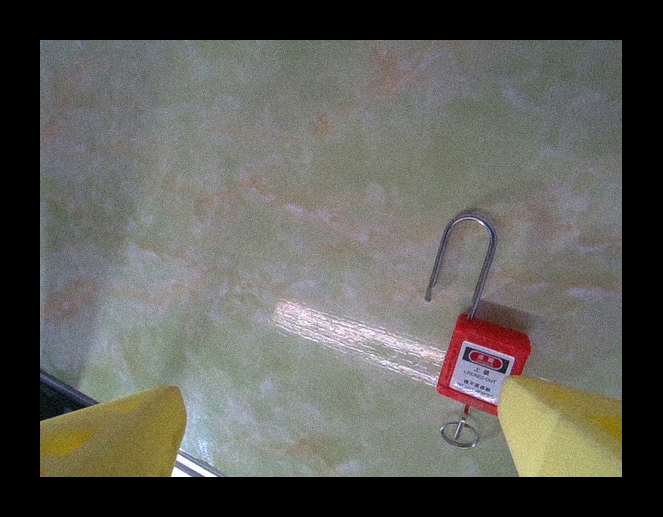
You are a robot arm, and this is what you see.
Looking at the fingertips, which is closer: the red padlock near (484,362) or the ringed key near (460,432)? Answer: red padlock
